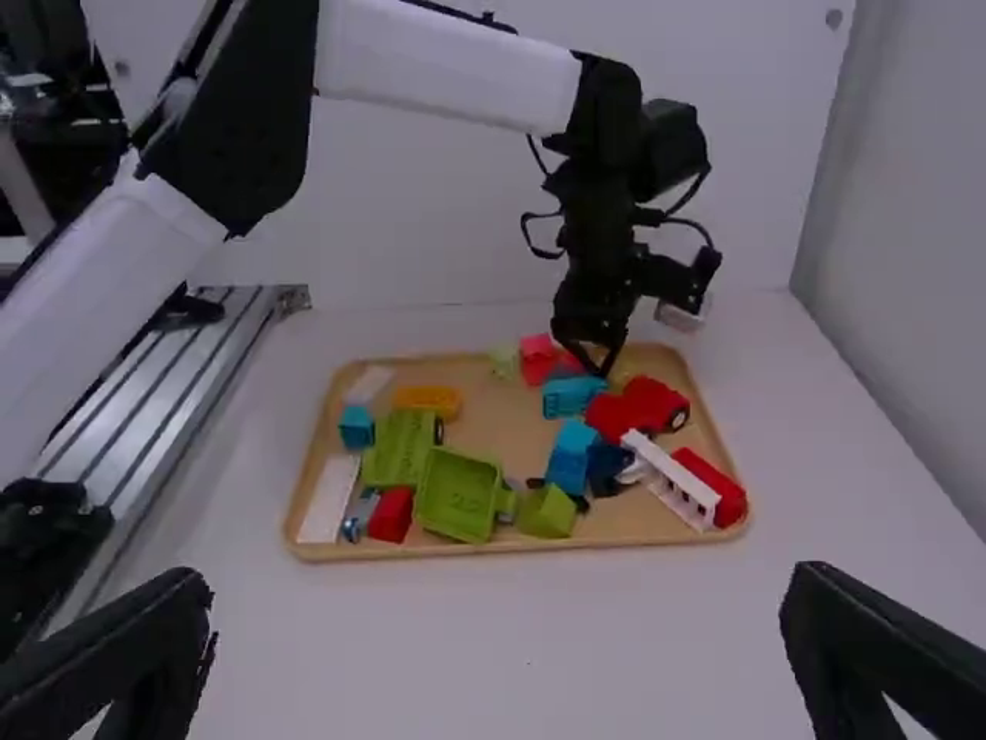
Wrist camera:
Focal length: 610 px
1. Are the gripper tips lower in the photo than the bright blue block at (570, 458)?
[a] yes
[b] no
a
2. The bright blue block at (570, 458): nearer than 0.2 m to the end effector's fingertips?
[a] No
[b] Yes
a
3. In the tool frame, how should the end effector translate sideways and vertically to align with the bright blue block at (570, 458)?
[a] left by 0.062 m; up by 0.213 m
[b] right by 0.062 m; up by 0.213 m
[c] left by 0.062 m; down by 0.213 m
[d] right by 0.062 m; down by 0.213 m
d
